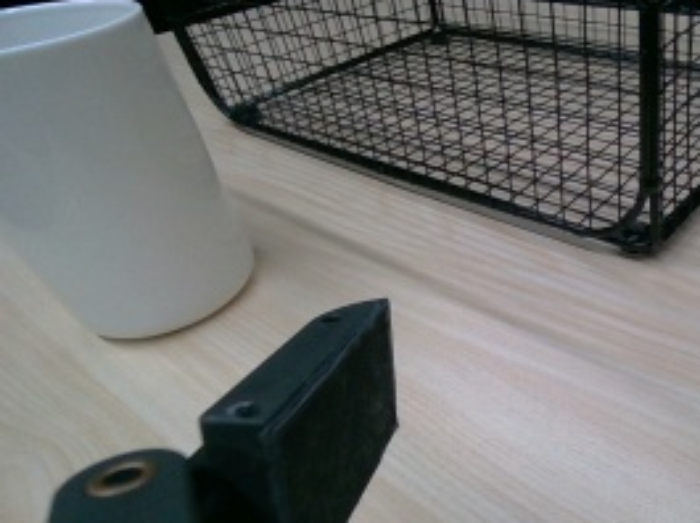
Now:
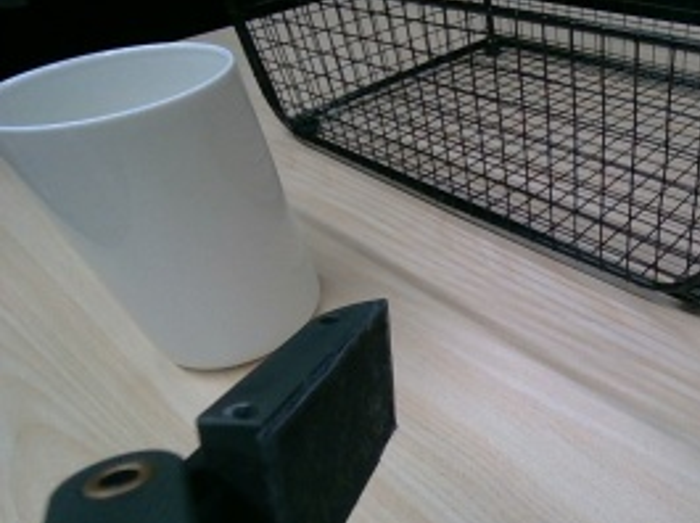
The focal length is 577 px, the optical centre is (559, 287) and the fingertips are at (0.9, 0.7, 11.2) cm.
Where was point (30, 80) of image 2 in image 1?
out of view
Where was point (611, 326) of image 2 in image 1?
[549, 274]
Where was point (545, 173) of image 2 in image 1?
[478, 147]
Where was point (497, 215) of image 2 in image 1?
[436, 180]
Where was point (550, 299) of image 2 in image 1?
[489, 254]
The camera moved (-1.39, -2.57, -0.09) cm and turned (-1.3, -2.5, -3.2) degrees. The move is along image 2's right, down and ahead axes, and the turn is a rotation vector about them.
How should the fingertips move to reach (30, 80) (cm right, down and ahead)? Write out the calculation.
Same point in image 1: out of view, so can't triangulate
Estimated depth: about 18.6 cm
Right of the camera = (x - centre x) * depth / focal length = (30 - 559) * 18.6 / 577 = -17.1 cm
Down from the camera = (y - centre y) * depth / focal length = (80 - 287) * 18.6 / 577 = -6.7 cm
Offset = (right, down, depth) - fingertips = (-17.1, -6.7, 18.6) - (0.9, 0.7, 11.2) = (-18.0, -7.4, 7.4) cm
Between the fingers? no
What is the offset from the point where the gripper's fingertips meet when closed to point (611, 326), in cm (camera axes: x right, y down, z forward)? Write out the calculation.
Same point in image 1: (549, 274)
Lens distortion: small
Without the rotation = (549, 274) rotated by (1.3, 2.5, 3.2) degrees = (575, 261)
Disparity in y = 261 - 326 = -65 px
Pixels from centre = 261 - 287 = -26 px
Depth = (focal length * move down - pixels from centre * move ahead) / disparity = (577 * (-2.57) - (-26) * (-0.09)) / (-65) = (-1482.89 - 2.34) / (-65) = -1485.23 / (-65) = 22.8 cm
Right of the camera = (x - centre x) * depth / focal length = (611 - 559) * 22.8 / 577 = 2.1 cm
Down from the camera = (y - centre y) * depth / focal length = (326 - 287) * 22.8 / 577 = 1.5 cm
Offset = (right, down, depth) - fingertips = (2.1, 1.5, 22.8) - (0.9, 0.7, 11.2) = (1.2, 0.8, 11.6) cm
Between the fingers? no
